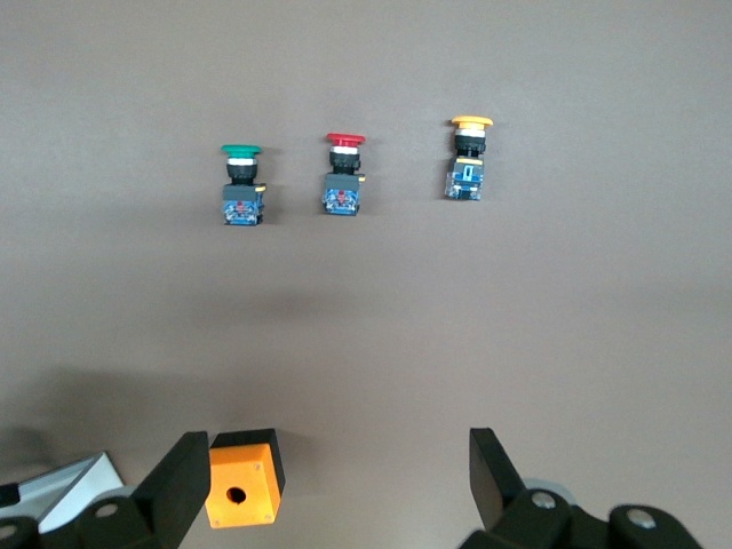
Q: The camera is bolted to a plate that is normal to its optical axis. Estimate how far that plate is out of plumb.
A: 77°
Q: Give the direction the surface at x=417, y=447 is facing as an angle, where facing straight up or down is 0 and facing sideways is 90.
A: 0°
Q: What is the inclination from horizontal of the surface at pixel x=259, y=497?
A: 2°
